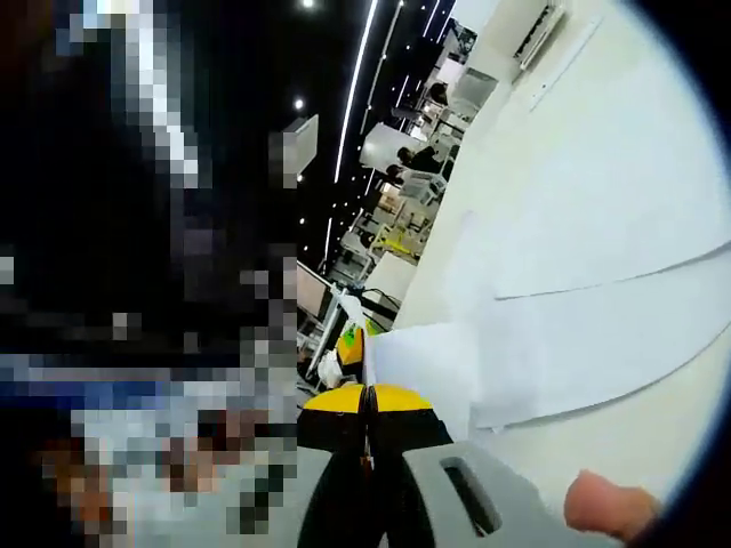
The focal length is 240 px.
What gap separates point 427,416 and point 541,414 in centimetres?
8.1

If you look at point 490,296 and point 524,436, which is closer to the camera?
point 524,436

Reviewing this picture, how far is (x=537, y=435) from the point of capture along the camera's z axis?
86 mm

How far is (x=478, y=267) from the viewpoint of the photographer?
0.280m

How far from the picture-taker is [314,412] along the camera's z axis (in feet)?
0.273

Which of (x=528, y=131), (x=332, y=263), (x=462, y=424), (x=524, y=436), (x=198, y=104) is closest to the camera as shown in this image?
(x=524, y=436)

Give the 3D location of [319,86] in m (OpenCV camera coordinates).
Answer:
(-0.733, -2.959, 2.800)

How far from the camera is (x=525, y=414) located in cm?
10.4

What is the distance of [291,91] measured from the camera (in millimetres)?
2429

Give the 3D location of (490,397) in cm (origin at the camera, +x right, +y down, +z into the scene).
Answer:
(9.2, 8.9, 14.4)

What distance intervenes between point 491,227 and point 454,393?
0.218 metres

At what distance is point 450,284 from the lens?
345mm

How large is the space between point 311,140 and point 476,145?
3436mm

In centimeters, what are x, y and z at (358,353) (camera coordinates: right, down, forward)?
(-0.9, 7.6, 23.2)

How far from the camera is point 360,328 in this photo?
22.8 cm

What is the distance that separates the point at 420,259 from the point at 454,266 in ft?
0.853

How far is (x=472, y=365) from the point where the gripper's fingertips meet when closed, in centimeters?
10.8

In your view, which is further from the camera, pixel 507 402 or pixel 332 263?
pixel 332 263

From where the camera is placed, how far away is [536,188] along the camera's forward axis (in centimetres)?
20.5

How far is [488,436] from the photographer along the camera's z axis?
12.1 cm

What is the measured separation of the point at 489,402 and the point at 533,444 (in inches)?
2.34

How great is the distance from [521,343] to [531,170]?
22.0cm

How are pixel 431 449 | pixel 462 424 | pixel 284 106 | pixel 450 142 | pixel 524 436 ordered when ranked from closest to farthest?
pixel 431 449 → pixel 524 436 → pixel 462 424 → pixel 284 106 → pixel 450 142

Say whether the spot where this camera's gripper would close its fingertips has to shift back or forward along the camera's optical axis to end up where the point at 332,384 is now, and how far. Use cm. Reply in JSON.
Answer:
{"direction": "forward", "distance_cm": 12.9}

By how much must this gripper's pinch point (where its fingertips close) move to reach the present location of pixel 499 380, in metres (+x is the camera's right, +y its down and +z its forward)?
(0.087, 0.021, 0.018)

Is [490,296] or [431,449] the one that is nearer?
[431,449]

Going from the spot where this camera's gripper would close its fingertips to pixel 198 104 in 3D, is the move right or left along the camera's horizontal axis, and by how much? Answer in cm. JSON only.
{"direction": "left", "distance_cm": 160.6}
